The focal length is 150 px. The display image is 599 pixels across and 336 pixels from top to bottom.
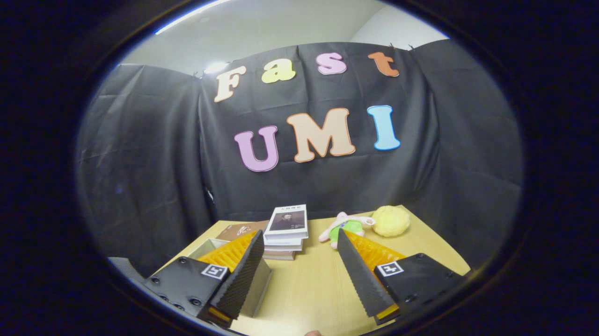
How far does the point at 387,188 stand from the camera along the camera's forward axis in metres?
0.850

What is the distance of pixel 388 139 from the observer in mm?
813

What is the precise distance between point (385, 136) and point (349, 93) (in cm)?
38.5

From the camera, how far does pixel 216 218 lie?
3.249 feet

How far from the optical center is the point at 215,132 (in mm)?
941

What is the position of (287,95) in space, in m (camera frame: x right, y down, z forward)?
(-0.106, -0.586, 0.871)

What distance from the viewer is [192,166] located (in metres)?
0.854

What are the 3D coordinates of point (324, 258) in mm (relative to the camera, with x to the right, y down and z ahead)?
(78, 361, 484)

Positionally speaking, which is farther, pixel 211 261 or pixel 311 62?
pixel 311 62

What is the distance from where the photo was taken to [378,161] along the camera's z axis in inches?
33.74

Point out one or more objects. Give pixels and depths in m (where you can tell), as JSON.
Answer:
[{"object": "wooden table", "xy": [308, 290]}, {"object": "yellow fuzzy ball", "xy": [390, 220], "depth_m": 0.506}, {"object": "small plush toy", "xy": [333, 232], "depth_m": 0.541}]

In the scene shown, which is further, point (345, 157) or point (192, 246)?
point (345, 157)

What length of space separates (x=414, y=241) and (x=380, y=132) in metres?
0.715

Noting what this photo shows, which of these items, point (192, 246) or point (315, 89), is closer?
point (192, 246)

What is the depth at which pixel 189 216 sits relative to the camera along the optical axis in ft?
2.549

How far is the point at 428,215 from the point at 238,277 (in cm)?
121.1

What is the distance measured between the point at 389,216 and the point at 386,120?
65.1cm

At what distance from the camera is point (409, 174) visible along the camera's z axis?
79.1 cm
